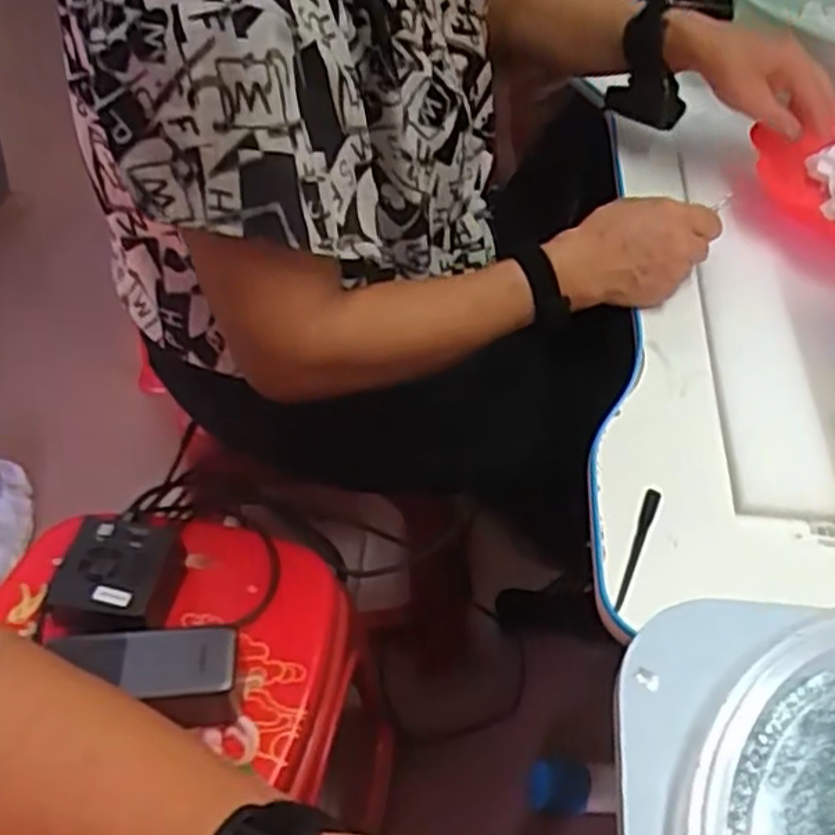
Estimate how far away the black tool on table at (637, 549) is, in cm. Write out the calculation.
Opposite edges: (655, 489), (616, 613)
Real size ~ 7.6 cm
Size in pixels = sqrt((655 - 616)**2 + (613 - 489)**2) = 130 px
Focal length ~ 890 px
Depth = focal length * real size / size in pixels = 890 * 7.6 / 130 = 52.0 cm
